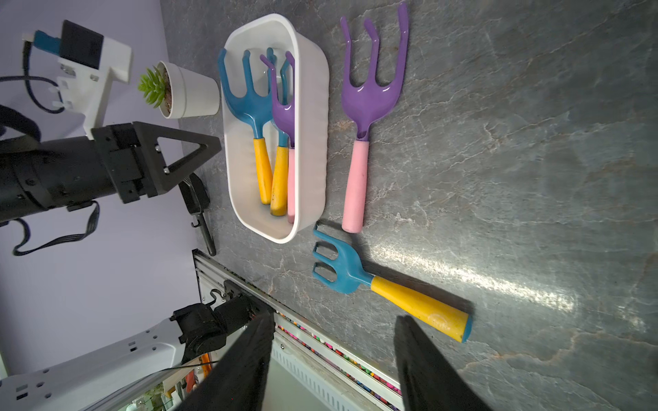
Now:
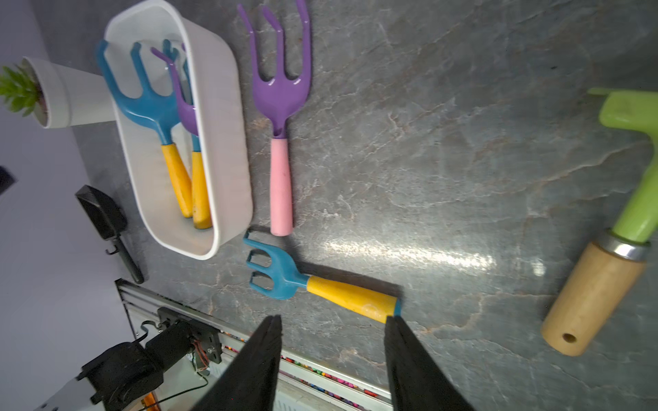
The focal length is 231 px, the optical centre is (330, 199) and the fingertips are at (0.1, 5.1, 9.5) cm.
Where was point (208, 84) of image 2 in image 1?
[307, 87]
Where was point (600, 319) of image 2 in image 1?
out of view
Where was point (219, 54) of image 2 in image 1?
[317, 61]
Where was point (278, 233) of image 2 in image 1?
[349, 230]
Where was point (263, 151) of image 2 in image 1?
[342, 151]
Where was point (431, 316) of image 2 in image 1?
[506, 342]
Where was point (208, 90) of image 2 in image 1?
[305, 94]
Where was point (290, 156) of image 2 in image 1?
[369, 158]
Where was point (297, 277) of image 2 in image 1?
[361, 274]
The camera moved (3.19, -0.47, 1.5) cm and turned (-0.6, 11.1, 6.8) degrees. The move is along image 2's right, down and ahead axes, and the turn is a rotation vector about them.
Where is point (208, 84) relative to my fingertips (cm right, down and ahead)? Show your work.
In image 1: (307, 87)
Lens distortion: small
Without the rotation = (307, 87) rotated by (0.6, -11.1, -6.8) degrees = (246, 85)
Parallax in x = 246 − 208 = 38 px
Pixels from centre = 246 − 330 = -84 px
Depth = (focal length × move right − pixels from centre × move ahead) / parallax = (231 × 3.19 − (-84) × 1.5) / 38 = (736.89 − (-126)) / 38 = 862.89 / 38 = 22.7 cm
Right of the camera ≈ -12.0 cm
Down from the camera ≈ -10.6 cm
From the fingertips = (right, down, depth) − fingertips = (-12.0, -10.6, 22.7) − (0.1, 5.1, 9.5) = (-12.1, -15.7, 13.2) cm
If I closed now, would that point be between the fingertips? no
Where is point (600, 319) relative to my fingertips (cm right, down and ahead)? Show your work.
In image 1: out of view, so can't triangulate
Estimated depth ≈ 14.9 cm
Right of the camera ≈ 17.4 cm
Down from the camera ≈ 7.3 cm
From the fingertips = (right, down, depth) − fingertips = (17.4, 7.3, 14.9) − (0.1, 5.1, 9.5) = (17.3, 2.2, 5.4) cm
If I closed now, would that point be between the fingertips? no
